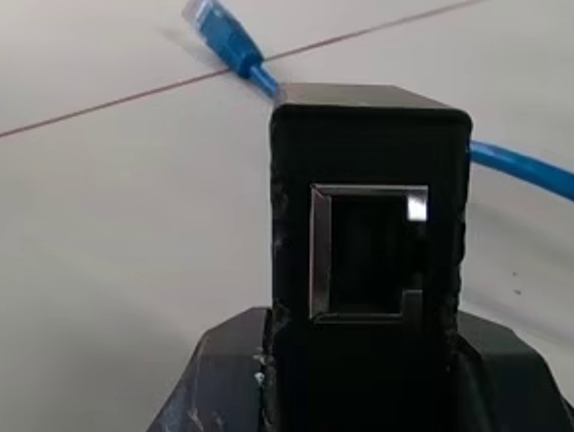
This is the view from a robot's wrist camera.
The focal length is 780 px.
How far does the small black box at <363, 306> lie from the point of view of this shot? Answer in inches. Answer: 3.3 in
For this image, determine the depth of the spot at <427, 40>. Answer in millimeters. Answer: 300 mm
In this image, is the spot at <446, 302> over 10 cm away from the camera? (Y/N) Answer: N
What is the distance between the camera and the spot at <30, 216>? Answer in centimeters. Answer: 16.4 cm
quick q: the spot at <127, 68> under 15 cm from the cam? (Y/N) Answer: N
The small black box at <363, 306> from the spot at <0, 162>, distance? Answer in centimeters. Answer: 12.4 cm
